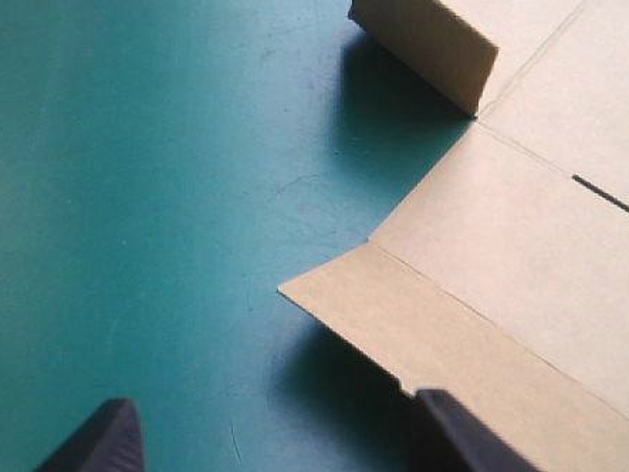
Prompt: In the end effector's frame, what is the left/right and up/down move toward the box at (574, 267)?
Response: right: 152 millimetres and down: 56 millimetres

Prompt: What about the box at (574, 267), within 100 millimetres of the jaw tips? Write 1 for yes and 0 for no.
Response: 0

